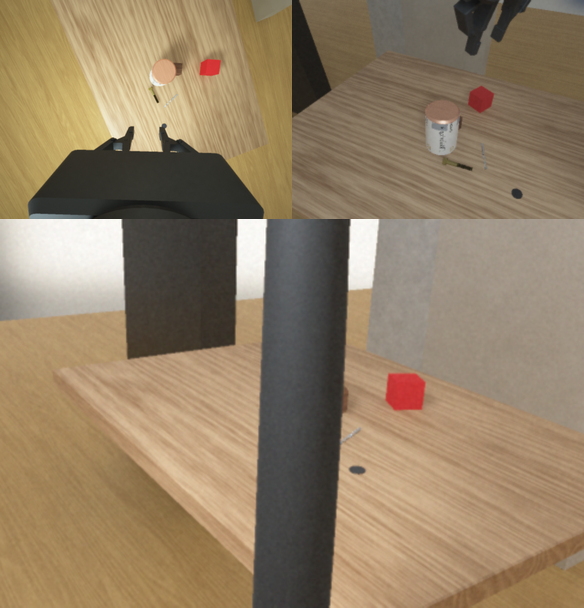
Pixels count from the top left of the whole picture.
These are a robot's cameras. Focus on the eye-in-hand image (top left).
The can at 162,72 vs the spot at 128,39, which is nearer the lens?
The can at 162,72.
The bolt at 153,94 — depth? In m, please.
About 0.469 metres.
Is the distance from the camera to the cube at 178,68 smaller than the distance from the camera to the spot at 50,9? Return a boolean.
True
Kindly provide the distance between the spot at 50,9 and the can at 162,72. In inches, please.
About 62.6 inches.
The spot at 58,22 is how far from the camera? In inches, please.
About 49.1 inches.
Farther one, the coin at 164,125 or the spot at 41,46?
The spot at 41,46.
